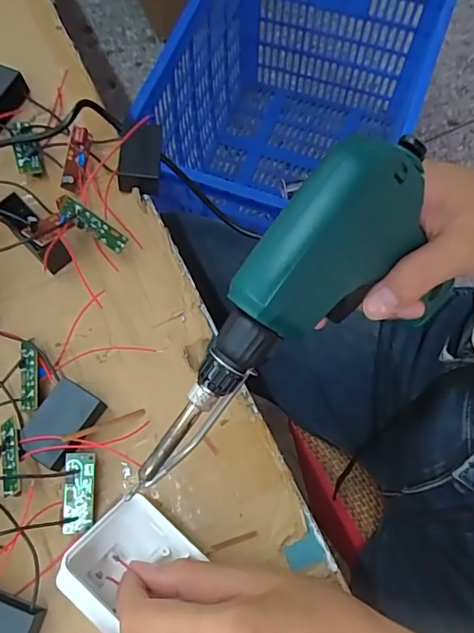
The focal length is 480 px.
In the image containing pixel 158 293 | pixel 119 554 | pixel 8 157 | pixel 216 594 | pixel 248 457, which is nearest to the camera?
pixel 216 594

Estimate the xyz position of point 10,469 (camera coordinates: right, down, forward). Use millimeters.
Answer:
(-128, 86, 260)

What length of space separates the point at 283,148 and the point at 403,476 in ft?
3.557

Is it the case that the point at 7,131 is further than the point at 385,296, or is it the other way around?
the point at 7,131

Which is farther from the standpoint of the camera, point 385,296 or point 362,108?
point 362,108

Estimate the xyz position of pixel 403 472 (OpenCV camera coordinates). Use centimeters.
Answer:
(14.4, 13.6, 40.7)

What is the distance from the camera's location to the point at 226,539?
26.1cm

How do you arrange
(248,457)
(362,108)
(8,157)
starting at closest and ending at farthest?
(248,457) < (8,157) < (362,108)

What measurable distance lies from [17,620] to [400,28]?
1308 mm

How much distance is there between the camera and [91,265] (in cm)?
33.5

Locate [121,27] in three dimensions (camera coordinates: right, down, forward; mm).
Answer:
(-339, -826, 1503)

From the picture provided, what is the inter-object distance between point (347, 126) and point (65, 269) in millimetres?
1201

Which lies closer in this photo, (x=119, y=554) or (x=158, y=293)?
(x=119, y=554)

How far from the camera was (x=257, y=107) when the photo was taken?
4.602 feet

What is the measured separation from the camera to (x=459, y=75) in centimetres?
142.7

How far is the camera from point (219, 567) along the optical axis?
0.727ft

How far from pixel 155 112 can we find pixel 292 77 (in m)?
0.563

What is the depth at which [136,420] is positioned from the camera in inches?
11.30

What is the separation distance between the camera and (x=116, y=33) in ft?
4.897

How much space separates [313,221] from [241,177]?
3.801ft

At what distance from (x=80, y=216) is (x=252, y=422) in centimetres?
16.9

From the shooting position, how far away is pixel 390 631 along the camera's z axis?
7.94 inches

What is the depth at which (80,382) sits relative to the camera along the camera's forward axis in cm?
30.1
